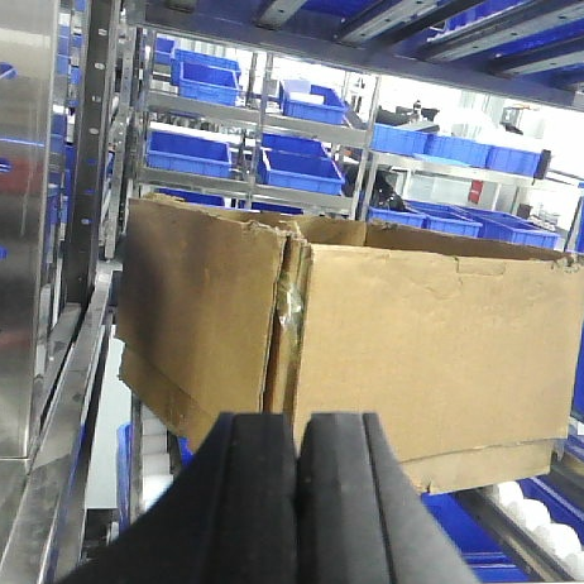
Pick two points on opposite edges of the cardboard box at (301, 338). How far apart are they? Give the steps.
Actual span ≈ 44.3 cm
Edges: (120, 308), (573, 383)
Span in the image = √((573 − 120)² + (383 − 308)²) = 459 px
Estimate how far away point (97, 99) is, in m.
0.836
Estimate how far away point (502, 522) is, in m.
0.507
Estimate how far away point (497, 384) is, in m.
0.516
